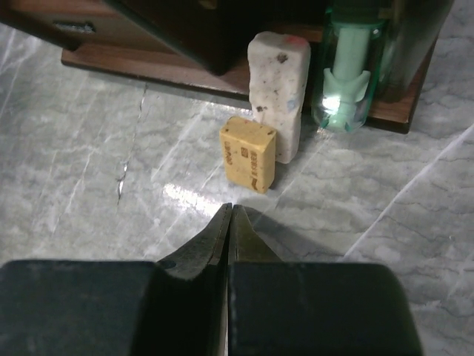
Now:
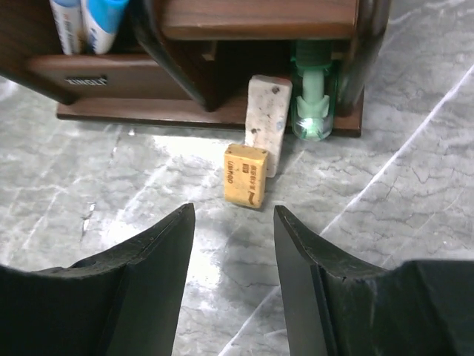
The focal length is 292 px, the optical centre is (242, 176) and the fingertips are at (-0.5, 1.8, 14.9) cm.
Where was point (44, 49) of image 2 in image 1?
out of view
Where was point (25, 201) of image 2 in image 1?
[62, 164]
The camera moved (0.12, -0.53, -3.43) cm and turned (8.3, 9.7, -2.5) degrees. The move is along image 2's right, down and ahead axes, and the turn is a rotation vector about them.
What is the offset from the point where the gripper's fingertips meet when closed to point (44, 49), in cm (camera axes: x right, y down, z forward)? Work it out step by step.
Match in image 1: out of view, so can't triangulate
Depth ≈ 17.0 cm
Right of the camera ≈ -11.7 cm
Down from the camera ≈ -7.5 cm
Offset = (right, down, depth) - fingertips = (-11.7, -7.5, 17.0) - (-0.5, 1.8, 14.9) = (-11.2, -9.3, 2.1) cm
Between the fingers? no
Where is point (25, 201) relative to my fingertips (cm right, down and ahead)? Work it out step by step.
Match in image 1: (62, 164)
Lens distortion: small
With the camera's turn undone = (62, 164) rotated by (-8.3, -9.7, 2.5) degrees = (-16, 198)
Shift in x = -16 - 25 = -41 px
Pixels from centre = -16 - 242 = -258 px
Depth = (focal length * move right - pixels from centre * move ahead) / shift = (292 * 0.12 - (-258) * (-3.43)) / (-41) = (35.04 - 884.94) / (-41) = -849.9 / (-41) = 20.7 cm
Right of the camera ≈ -15.6 cm
Down from the camera ≈ 1.8 cm
Offset = (right, down, depth) - fingertips = (-15.6, 1.8, 20.7) - (-0.5, 1.8, 14.9) = (-15.1, 0.0, 5.8) cm
Between the fingers? no
